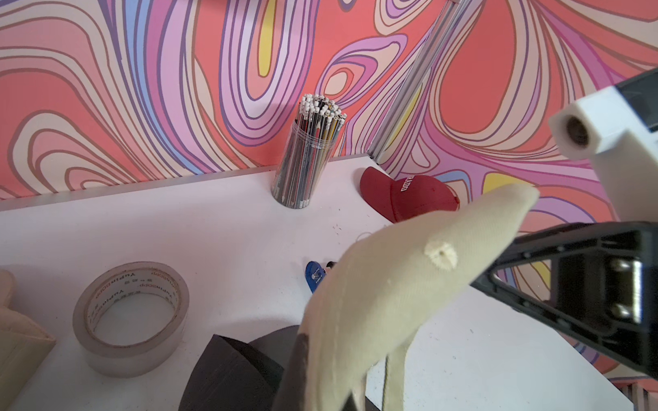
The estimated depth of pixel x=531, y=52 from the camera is 0.59 metres.
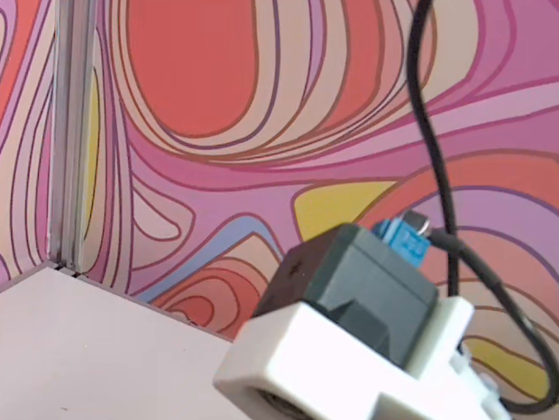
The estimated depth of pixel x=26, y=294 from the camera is 0.64 metres.
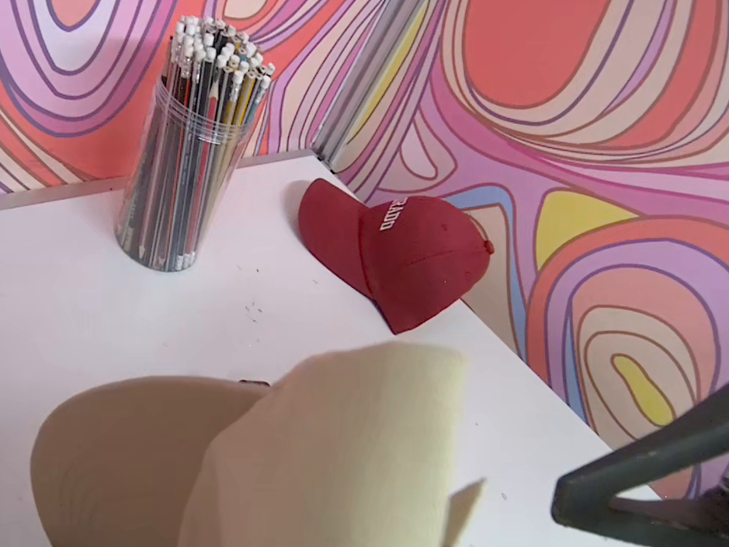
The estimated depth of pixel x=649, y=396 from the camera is 0.72 metres.
